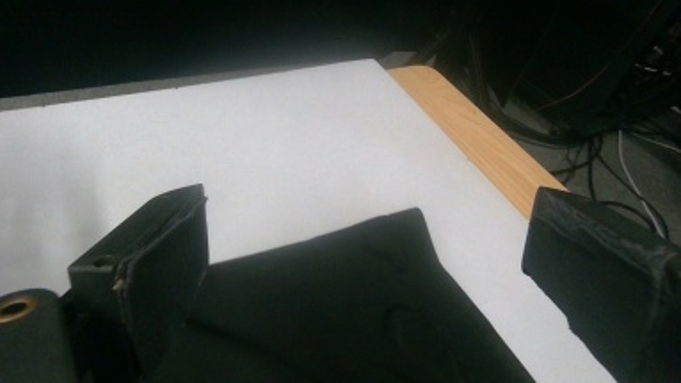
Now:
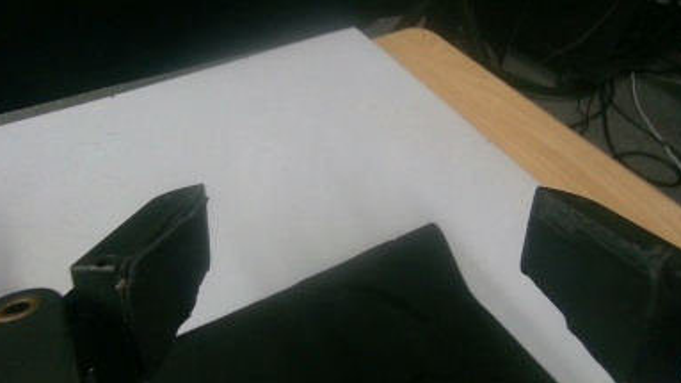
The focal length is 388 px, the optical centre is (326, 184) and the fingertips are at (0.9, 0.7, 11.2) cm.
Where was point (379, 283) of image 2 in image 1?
[371, 245]
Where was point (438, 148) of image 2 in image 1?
[427, 159]
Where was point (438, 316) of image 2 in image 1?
[412, 271]
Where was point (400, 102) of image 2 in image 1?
[403, 121]
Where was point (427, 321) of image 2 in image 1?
[403, 274]
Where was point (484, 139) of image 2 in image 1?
[465, 158]
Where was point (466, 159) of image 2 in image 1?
[449, 170]
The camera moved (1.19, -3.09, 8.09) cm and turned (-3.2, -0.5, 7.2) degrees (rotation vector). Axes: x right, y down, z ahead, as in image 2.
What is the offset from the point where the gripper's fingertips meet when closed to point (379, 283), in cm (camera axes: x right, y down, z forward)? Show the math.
Same point in image 1: (371, 245)
Lens distortion: small
With the camera's turn undone = (371, 245) rotated by (3.2, 0.5, -7.2) degrees = (380, 217)
Shift in y = 217 - 283 = -66 px
Pixels from centre = 217 - 184 = 33 px
Depth = (focal length * move down - pixels from centre * move ahead) / shift = (388 * (-3.09) - 33 * 8.09) / (-66) = (-1198.92 - 266.97) / (-66) = -1465.89 / (-66) = 22.2 cm
Right of the camera = (x - centre x) * depth / focal length = (379 - 326) * 22.2 / 388 = 3.0 cm
Down from the camera = (y - centre y) * depth / focal length = (283 - 184) * 22.2 / 388 = 5.7 cm
Offset = (right, down, depth) - fingertips = (3.0, 5.7, 22.2) - (0.9, 0.7, 11.2) = (2.1, 5.0, 11.0) cm
If I closed now, would that point be between the fingertips? no
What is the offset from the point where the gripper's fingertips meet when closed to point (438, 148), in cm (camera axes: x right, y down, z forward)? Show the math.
Same point in image 1: (427, 159)
Lens distortion: small
With the camera's turn undone = (427, 159) rotated by (3.2, 0.5, -7.2) degrees = (426, 124)
Shift in y = 124 - 148 = -24 px
Pixels from centre = 124 - 184 = -60 px
Depth = (focal length * move down - pixels from centre * move ahead) / shift = (388 * (-3.09) - (-60) * 8.09) / (-24) = (-1198.92 - (-485.4)) / (-24) = -713.52 / (-24) = 29.7 cm
Right of the camera = (x - centre x) * depth / focal length = (438 - 326) * 29.7 / 388 = 8.6 cm
Down from the camera = (y - centre y) * depth / focal length = (148 - 184) * 29.7 / 388 = -2.8 cm
Offset = (right, down, depth) - fingertips = (8.6, -2.8, 29.7) - (0.9, 0.7, 11.2) = (7.7, -3.5, 18.5) cm
If I closed now, would that point be between the fingertips? no
